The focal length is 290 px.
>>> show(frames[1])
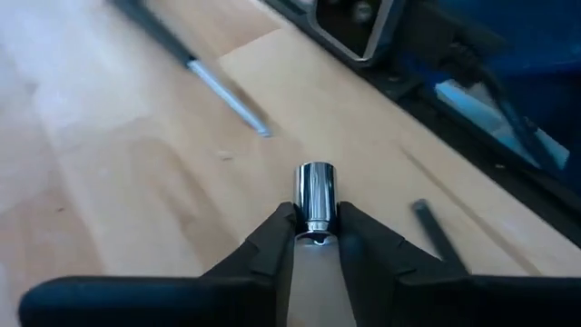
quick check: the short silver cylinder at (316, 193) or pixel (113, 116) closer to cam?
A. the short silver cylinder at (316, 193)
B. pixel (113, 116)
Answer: A
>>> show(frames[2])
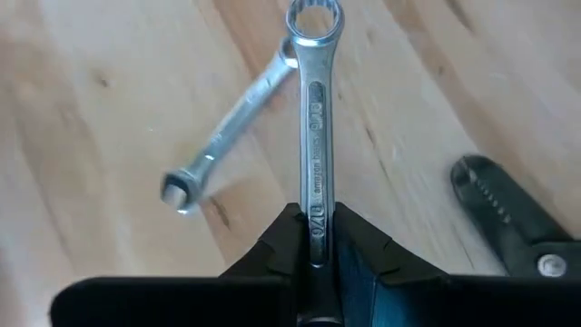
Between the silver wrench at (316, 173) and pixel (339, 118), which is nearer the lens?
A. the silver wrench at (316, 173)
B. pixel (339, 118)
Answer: A
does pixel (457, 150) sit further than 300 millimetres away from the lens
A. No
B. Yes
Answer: A
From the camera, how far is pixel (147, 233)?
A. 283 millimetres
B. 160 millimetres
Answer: B
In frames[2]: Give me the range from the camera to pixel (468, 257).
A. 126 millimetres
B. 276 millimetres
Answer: A
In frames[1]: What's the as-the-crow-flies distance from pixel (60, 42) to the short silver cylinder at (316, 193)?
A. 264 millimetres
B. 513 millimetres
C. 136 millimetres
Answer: C
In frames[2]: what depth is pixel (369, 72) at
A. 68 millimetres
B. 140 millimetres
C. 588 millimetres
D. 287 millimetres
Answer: B
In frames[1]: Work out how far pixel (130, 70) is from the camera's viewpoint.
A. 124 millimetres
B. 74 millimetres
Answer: A
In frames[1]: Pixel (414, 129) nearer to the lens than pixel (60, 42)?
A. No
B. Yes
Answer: B
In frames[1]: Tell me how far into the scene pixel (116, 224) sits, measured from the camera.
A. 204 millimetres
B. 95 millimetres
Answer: B
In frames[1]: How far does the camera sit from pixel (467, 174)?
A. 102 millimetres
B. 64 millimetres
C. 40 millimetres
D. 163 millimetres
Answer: A
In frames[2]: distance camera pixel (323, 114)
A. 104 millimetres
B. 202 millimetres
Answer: A
